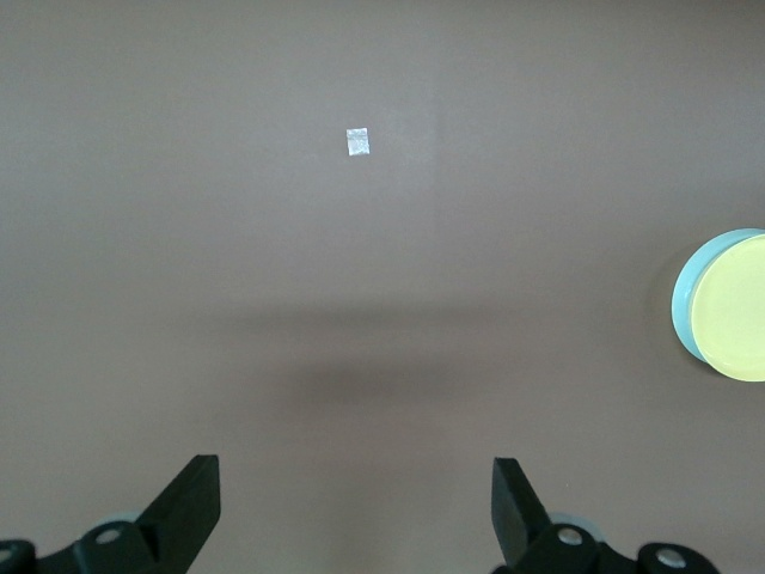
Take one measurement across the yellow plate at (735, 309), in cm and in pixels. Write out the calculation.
True size ~ 15.8 cm
Edge pixels: (727, 250), (727, 376)
Size in pixels = 376 - 250 = 126 px
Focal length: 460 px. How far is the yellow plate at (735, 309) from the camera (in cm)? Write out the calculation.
Depth = focal length * true size / size in pixels = 460 * 15.8 / 126 = 57.7 cm
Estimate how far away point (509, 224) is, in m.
0.563
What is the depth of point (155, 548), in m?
0.112
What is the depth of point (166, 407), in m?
0.591
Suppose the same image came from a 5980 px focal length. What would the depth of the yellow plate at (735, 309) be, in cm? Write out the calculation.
Depth = focal length * true size / size in pixels = 5980 * 15.8 / 126 = 749.9 cm
